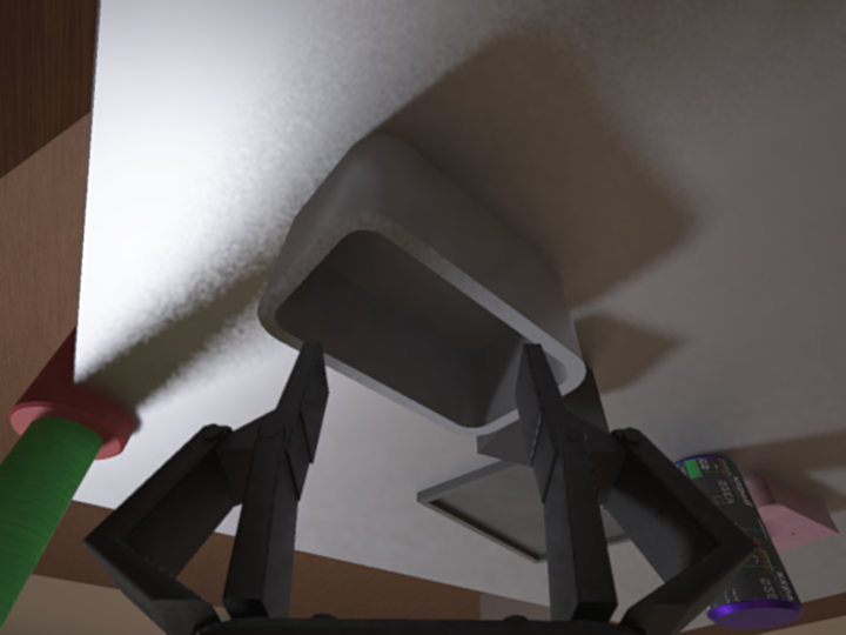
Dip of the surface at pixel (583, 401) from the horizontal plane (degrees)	90 degrees
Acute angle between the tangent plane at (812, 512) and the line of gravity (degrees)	1 degree
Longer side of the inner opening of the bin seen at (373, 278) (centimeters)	14.1cm
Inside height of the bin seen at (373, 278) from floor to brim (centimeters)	6.2cm
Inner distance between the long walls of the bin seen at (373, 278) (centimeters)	7.8cm
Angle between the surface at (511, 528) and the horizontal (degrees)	0 degrees
